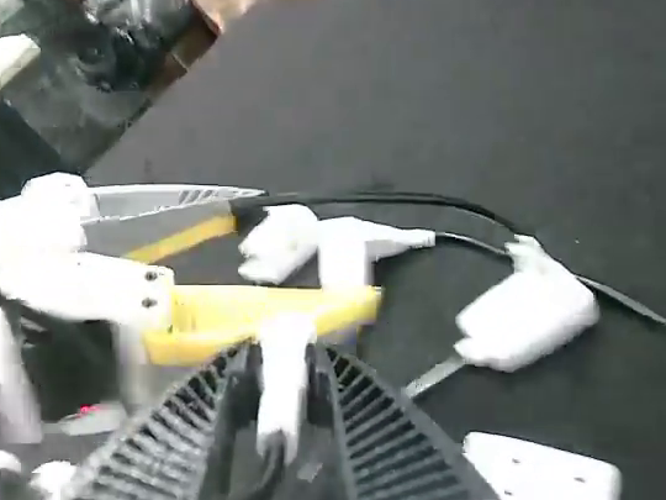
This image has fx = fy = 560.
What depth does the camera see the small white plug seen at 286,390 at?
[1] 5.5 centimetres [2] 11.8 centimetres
[2]
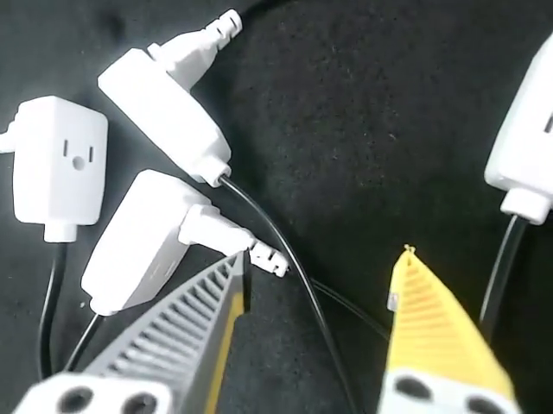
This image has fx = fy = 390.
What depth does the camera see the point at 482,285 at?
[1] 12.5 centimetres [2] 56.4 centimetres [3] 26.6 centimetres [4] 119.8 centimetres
[1]
